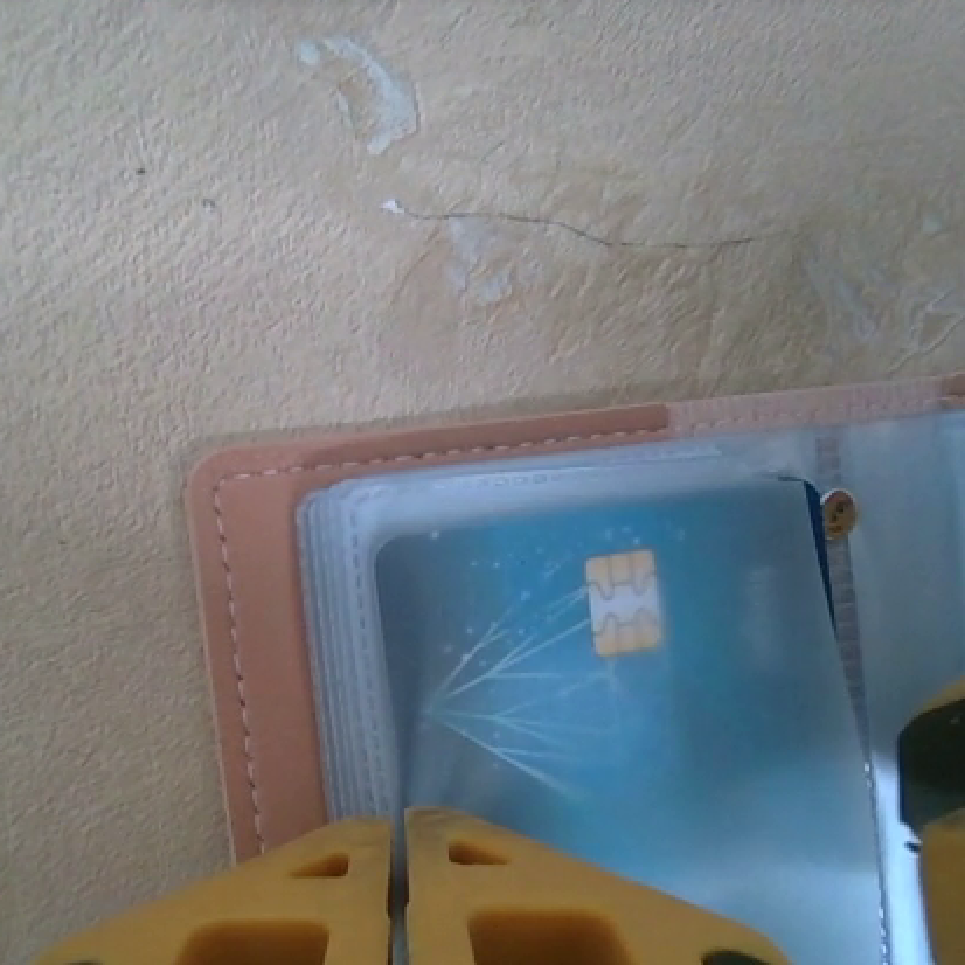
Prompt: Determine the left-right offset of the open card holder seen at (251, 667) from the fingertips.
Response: Left by 0.015 metres.

